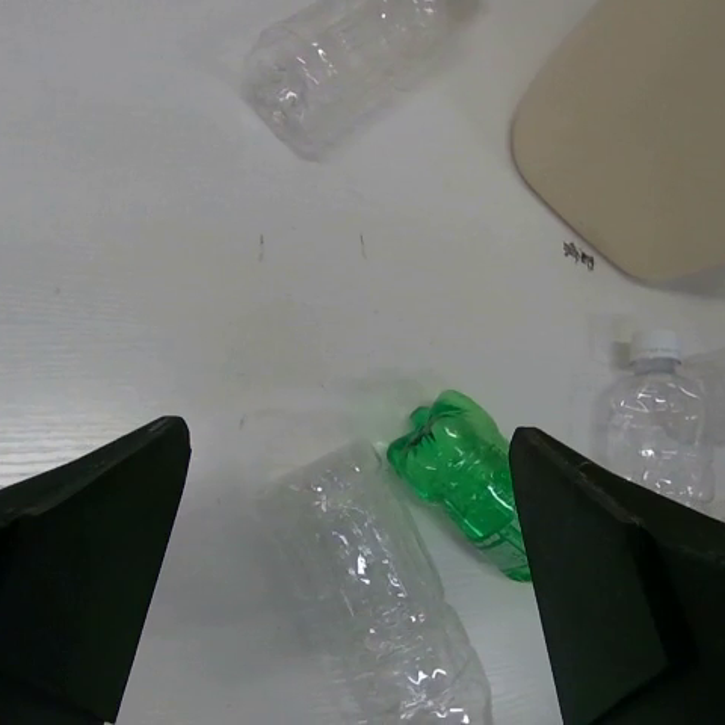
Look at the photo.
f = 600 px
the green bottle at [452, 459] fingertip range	17.3 centimetres
